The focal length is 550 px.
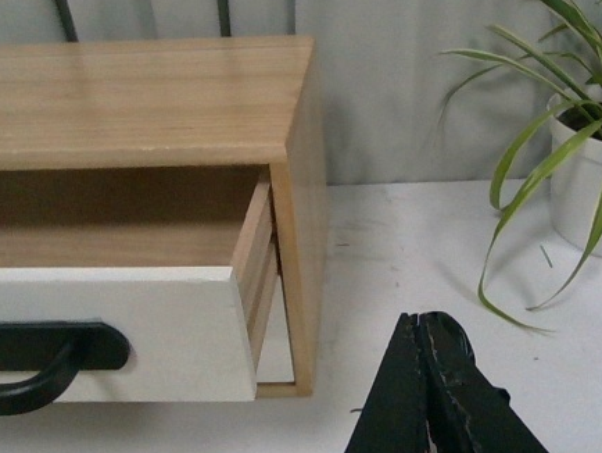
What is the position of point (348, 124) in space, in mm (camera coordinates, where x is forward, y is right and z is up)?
(638, 56, 119)

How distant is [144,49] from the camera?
519mm

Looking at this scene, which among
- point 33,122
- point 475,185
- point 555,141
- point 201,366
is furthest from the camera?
point 475,185

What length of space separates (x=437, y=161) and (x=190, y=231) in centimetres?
37.6

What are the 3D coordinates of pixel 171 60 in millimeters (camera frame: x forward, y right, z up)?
(479, -111, 143)

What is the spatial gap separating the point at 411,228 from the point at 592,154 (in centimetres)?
20.3

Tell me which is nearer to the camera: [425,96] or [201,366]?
[201,366]

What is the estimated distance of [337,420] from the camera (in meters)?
0.399

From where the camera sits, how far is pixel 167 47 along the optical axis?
1.703 feet

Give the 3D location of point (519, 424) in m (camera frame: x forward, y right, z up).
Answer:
(0.070, 0.028, -0.026)

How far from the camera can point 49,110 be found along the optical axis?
38.5 cm

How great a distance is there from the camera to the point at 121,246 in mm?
376

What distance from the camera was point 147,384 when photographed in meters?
0.268

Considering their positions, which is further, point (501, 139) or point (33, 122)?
point (501, 139)

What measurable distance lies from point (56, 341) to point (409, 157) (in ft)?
1.618

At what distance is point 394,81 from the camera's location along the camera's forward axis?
60.2cm

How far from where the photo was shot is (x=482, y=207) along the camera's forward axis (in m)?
0.626

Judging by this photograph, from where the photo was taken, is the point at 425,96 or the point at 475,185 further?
the point at 475,185

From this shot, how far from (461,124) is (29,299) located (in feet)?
1.670

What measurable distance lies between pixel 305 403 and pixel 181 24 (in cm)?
38.7

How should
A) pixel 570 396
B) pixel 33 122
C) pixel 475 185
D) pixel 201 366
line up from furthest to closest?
pixel 475 185 → pixel 570 396 → pixel 33 122 → pixel 201 366

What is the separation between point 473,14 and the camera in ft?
1.814

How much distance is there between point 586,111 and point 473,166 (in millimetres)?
169
